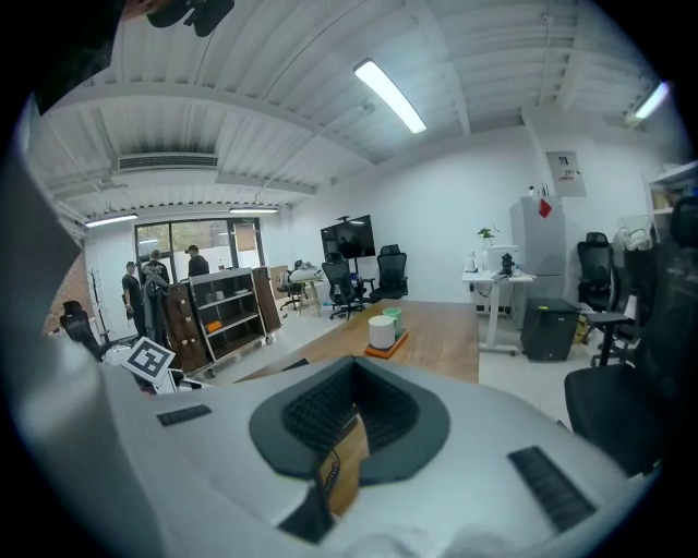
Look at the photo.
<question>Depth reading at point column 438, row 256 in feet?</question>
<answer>7.0 ft.</answer>
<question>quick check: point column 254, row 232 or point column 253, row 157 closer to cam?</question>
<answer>Point column 253, row 157.</answer>
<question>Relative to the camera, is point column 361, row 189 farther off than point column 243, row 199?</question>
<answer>Nope.</answer>
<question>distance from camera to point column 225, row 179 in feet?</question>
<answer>7.0 ft.</answer>
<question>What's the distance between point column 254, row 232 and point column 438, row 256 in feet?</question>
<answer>14.8 ft.</answer>
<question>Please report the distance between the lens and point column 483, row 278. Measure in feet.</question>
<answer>3.6 ft.</answer>
